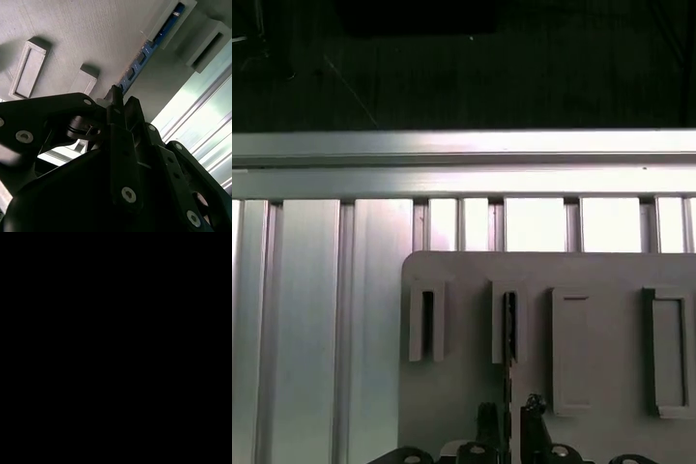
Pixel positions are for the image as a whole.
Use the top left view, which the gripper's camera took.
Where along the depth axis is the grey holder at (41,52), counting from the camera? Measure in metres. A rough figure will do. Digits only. 0.15
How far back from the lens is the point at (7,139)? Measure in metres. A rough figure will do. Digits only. 0.07
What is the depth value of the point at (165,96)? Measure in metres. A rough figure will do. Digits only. 0.19
